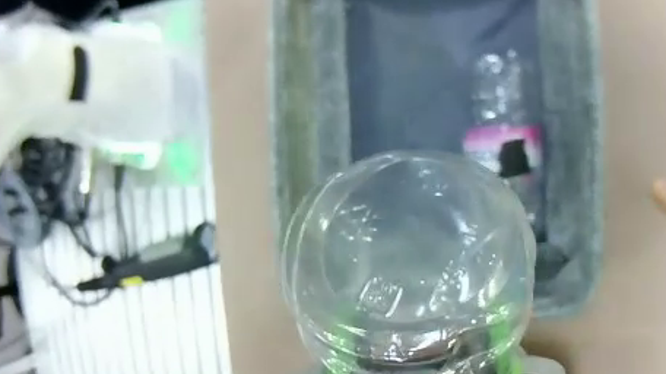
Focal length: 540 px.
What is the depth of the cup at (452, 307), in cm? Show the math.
Physical size ≈ 4.6 cm
Opposite edges: (321, 364), (533, 273)
Size in pixels = √((533 - 321)² + (364 - 273)²) = 231 px
Distance = focal length × physical size / size in pixels = 540 × 4.6 / 231 = 10.8 cm
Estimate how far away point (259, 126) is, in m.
0.46
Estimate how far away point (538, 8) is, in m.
0.39
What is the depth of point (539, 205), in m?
0.39
